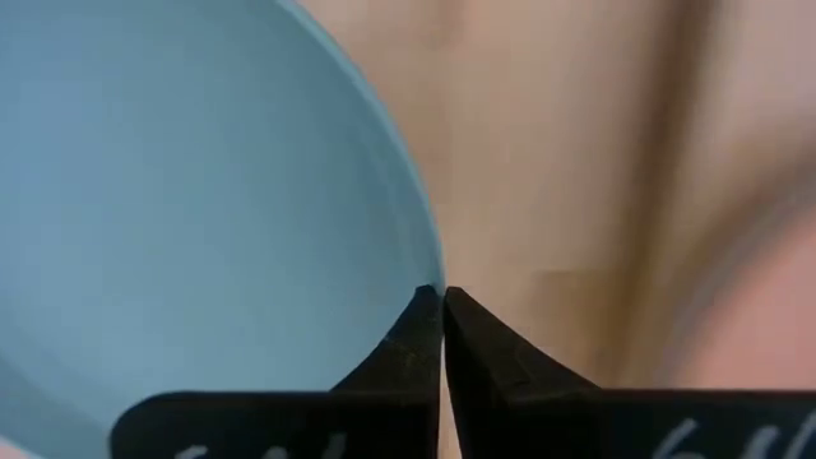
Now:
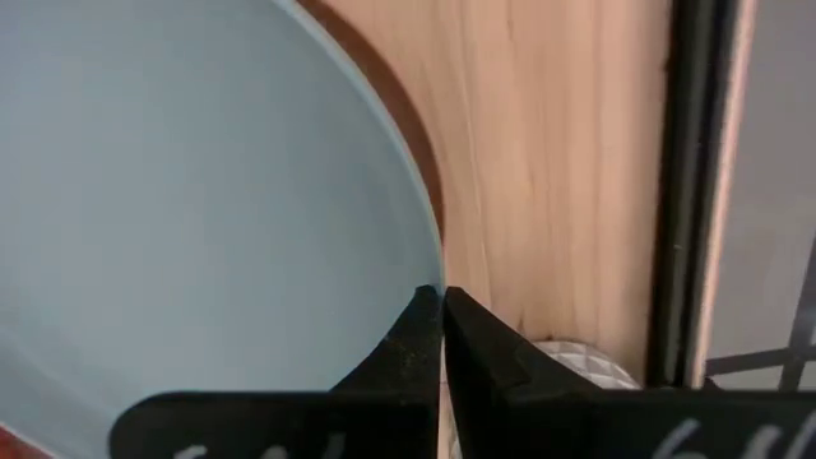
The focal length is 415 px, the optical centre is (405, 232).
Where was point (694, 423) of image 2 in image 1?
on the gripper
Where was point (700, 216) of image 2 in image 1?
out of view
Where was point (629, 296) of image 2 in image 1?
out of view
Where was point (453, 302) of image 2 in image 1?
on the gripper
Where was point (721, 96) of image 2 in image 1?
out of view
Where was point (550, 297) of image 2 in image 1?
out of view
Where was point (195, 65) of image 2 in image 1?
out of view
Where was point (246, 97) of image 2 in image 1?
out of view
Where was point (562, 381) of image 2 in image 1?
on the gripper
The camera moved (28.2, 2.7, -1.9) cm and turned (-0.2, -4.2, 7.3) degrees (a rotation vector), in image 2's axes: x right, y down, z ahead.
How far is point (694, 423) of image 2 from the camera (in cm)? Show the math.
Same point in image 1: it moves with the camera, so can't triangulate
Estimated depth ≈ 3.4 cm
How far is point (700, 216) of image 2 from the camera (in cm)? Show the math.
Same point in image 1: out of view, so can't triangulate
Estimated depth ≈ 23.1 cm
